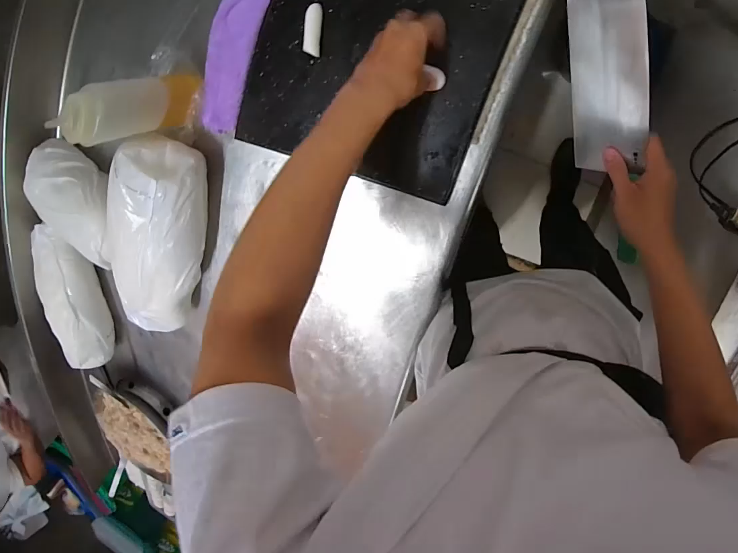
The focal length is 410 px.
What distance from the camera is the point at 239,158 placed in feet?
1.864

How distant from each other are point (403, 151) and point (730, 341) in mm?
627

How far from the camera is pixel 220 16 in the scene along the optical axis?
473mm

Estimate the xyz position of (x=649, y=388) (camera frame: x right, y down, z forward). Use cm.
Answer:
(31.6, 13.8, 38.6)

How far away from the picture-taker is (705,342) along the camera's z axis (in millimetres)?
305

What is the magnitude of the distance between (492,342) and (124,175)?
0.513 m

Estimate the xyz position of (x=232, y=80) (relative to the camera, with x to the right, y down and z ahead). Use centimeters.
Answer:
(-20.7, -26.2, 51.0)

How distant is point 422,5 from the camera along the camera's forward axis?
40.8 centimetres

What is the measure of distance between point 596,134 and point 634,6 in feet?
0.501

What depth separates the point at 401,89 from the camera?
0.358 meters

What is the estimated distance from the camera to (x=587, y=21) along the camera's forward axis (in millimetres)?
317

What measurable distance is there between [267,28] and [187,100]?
0.494 ft

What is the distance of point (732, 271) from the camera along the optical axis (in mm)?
466

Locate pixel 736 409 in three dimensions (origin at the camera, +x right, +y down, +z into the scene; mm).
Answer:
(351, 145, 273)

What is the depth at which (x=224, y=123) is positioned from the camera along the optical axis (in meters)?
0.539

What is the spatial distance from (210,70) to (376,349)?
49.2 cm

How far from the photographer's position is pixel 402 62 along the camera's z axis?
352 mm

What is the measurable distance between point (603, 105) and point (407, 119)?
23.0 cm
